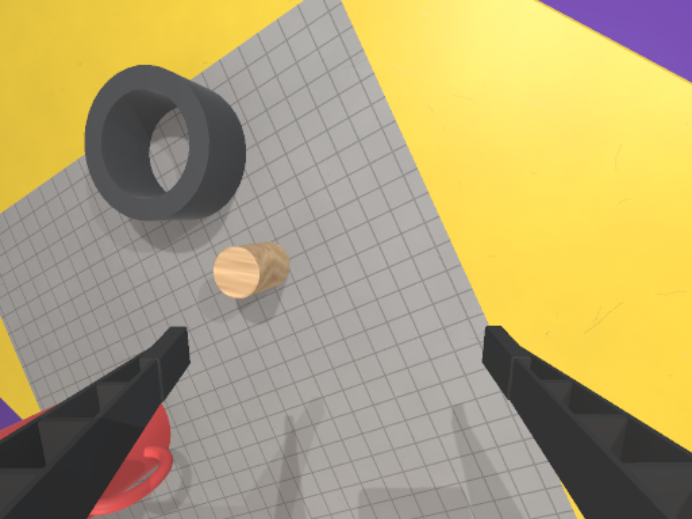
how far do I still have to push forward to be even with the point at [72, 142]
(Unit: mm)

256

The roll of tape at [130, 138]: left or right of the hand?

left

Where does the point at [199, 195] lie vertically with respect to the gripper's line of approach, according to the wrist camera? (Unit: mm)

up 38

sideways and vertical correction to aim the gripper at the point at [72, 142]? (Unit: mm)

left 237 and up 76

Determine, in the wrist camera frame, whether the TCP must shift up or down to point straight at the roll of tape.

up

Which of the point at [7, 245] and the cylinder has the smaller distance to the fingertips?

cylinder

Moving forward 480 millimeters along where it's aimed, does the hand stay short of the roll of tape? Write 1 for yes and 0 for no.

0

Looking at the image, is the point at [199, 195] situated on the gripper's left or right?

left

